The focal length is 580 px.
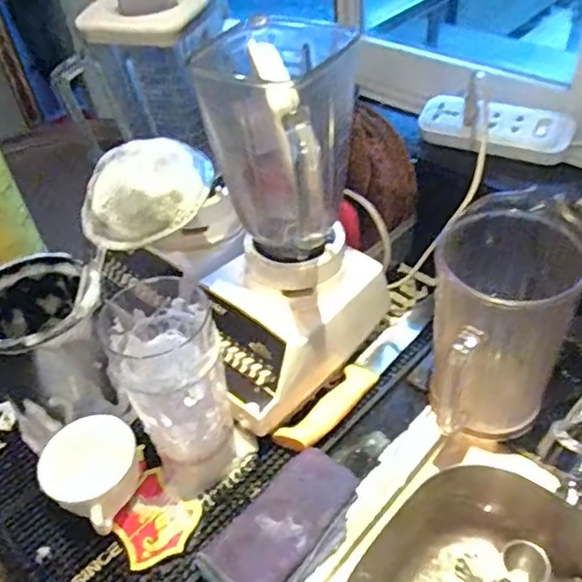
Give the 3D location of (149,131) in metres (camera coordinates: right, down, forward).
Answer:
(-0.141, -0.160, 0.583)

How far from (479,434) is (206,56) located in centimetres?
44.8

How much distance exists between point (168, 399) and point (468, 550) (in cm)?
40.3

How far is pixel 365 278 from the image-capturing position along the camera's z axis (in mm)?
623

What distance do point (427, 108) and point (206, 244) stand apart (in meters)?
0.323

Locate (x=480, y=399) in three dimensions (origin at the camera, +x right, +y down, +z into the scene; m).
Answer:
(0.188, 0.107, 0.578)

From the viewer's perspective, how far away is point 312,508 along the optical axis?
54.1 centimetres

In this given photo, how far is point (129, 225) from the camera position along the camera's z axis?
52.2cm

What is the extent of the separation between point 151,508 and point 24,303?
25.1 cm

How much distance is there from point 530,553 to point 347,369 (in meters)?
0.252

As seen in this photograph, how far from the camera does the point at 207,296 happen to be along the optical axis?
0.619 meters

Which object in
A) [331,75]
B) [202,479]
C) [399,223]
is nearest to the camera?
[331,75]

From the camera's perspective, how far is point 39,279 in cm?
61.8

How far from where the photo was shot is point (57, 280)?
62.8cm

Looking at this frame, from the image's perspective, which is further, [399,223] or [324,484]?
[399,223]

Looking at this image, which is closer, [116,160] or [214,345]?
[214,345]

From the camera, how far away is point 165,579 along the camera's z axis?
52.5 centimetres

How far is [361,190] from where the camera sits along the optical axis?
68.8 cm

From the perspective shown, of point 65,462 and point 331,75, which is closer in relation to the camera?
point 331,75

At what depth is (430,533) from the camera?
62.1 centimetres

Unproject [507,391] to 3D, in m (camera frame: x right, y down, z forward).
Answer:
(0.213, 0.099, 0.573)

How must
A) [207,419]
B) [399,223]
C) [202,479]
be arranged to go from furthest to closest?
[399,223] → [202,479] → [207,419]

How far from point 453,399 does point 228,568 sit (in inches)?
9.72
